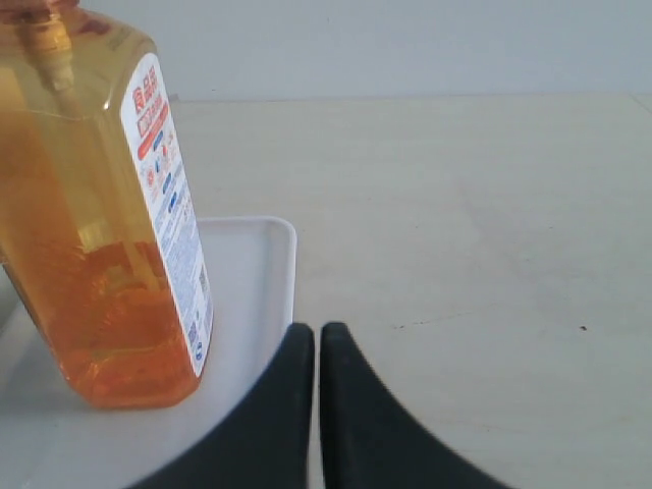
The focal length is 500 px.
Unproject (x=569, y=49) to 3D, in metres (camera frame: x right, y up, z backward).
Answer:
(0.295, 0.209, -0.610)

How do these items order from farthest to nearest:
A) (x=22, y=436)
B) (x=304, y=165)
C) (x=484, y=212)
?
(x=304, y=165) > (x=484, y=212) > (x=22, y=436)

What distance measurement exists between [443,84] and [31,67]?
0.538 m

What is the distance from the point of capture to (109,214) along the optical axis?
8.55 inches

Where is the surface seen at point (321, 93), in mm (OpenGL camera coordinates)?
(-4, 169, -654)

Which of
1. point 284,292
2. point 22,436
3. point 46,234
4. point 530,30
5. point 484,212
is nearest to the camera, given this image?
point 46,234

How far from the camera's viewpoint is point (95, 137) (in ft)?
0.633

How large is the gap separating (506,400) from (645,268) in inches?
6.96

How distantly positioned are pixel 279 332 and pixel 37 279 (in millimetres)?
160

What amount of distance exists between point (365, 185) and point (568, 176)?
0.650 feet

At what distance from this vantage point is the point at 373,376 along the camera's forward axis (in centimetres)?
8.9

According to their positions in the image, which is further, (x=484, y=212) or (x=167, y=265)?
(x=484, y=212)

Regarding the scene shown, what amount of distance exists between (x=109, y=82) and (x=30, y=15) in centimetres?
3.5

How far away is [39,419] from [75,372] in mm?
55

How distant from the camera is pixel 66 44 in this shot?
19.2 centimetres

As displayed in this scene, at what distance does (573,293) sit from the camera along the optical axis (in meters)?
0.365

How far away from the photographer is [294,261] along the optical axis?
0.400 m

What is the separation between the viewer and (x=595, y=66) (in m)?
0.622

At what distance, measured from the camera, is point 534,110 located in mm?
618

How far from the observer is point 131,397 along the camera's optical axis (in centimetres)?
29.0

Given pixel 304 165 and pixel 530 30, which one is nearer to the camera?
pixel 304 165

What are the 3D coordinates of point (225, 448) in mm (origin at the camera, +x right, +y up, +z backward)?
(-13, -30, -68)

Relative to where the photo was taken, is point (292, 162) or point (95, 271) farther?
point (292, 162)
